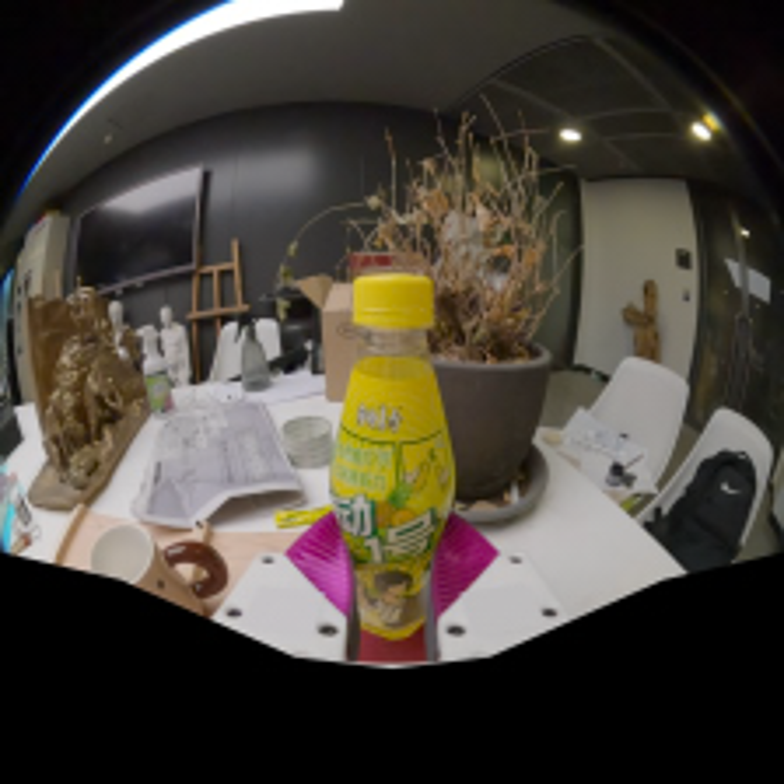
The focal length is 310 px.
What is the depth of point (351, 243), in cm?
217.1
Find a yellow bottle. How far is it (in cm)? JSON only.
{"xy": [393, 467], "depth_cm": 9.7}
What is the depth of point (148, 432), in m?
0.53
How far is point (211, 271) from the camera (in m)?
1.87
